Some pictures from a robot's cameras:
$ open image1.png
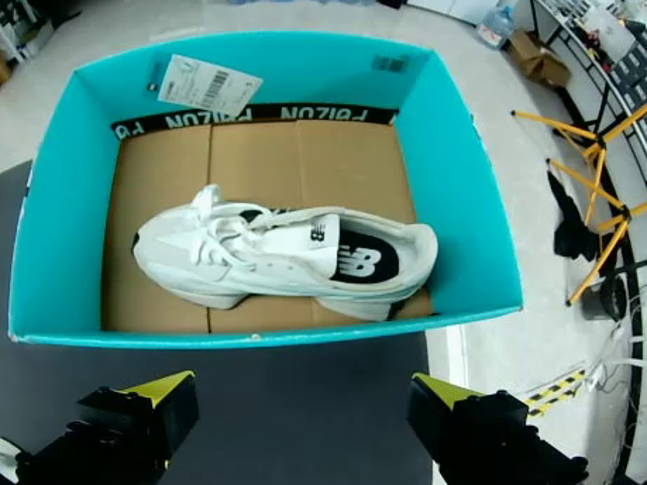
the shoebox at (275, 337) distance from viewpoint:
6.2 inches
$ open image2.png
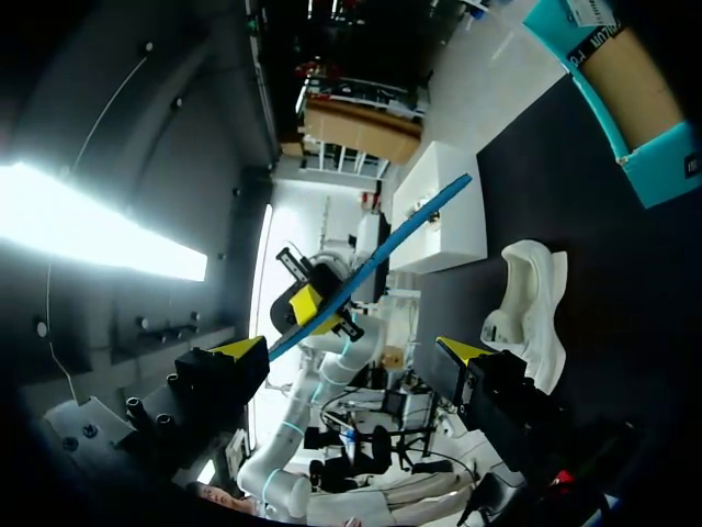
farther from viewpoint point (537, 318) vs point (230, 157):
point (230, 157)
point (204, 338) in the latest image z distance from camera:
122.5 inches
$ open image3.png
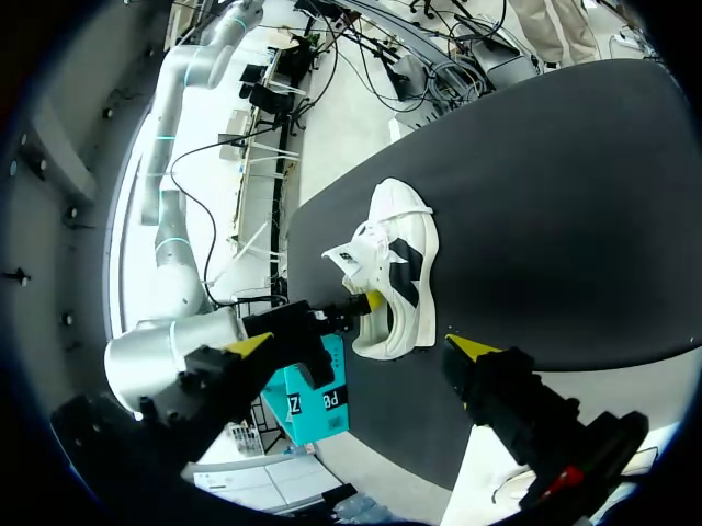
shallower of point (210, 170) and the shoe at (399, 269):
the shoe at (399, 269)
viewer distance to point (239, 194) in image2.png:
185.2 inches
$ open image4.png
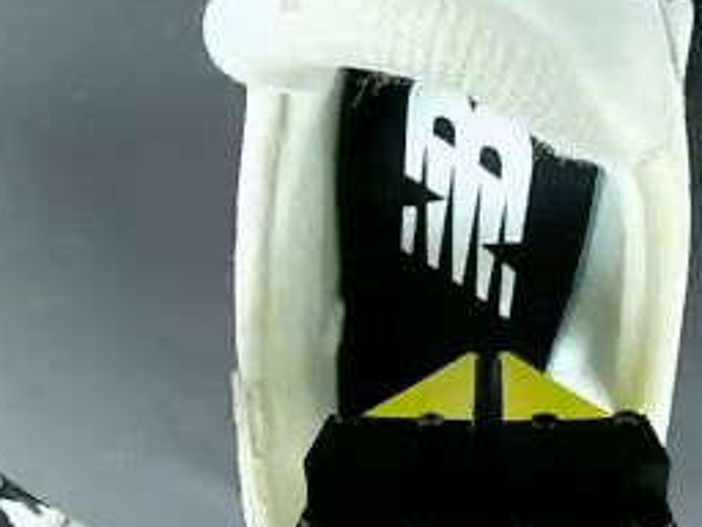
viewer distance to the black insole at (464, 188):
5.1 inches
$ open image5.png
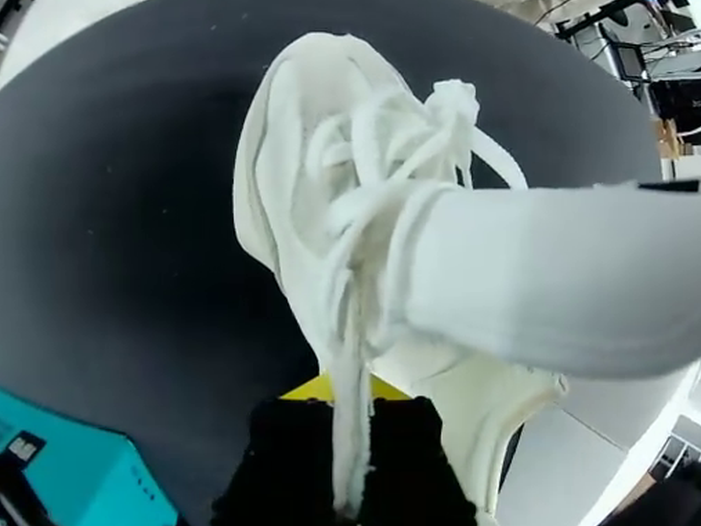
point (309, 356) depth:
7.7 inches
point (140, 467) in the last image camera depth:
6.8 inches
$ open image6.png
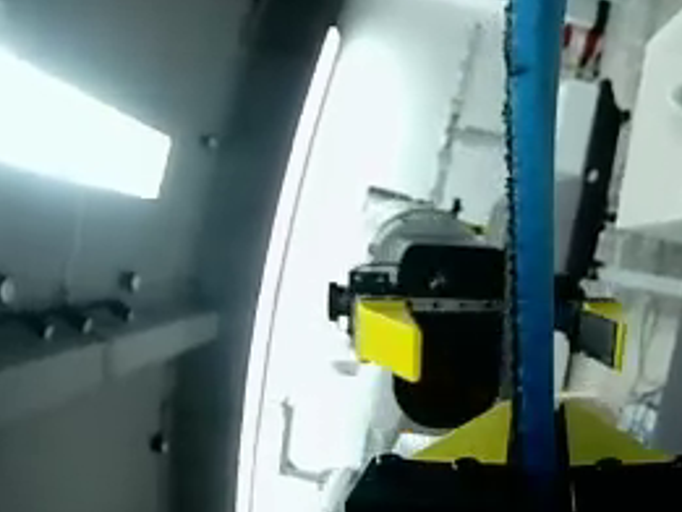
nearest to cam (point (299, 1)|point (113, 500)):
point (113, 500)
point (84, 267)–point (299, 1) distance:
121.6 inches
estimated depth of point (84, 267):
136.5 inches
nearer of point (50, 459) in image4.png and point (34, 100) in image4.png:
point (34, 100) in image4.png
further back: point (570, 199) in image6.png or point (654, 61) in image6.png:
point (570, 199) in image6.png
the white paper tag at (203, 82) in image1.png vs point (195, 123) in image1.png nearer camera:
the white paper tag at (203, 82) in image1.png
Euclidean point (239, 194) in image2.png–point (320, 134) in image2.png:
98.7 inches
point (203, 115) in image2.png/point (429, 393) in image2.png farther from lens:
point (203, 115) in image2.png
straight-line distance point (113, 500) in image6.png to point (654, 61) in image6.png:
190.2 inches
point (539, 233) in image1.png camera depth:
54.0 inches
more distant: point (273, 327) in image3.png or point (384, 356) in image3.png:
point (384, 356) in image3.png
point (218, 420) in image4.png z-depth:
10.0 inches
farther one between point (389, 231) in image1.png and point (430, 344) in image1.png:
point (430, 344) in image1.png
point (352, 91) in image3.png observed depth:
77.7 inches
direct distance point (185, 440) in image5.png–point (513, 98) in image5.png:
16.4 inches
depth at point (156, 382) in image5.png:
7.1 inches
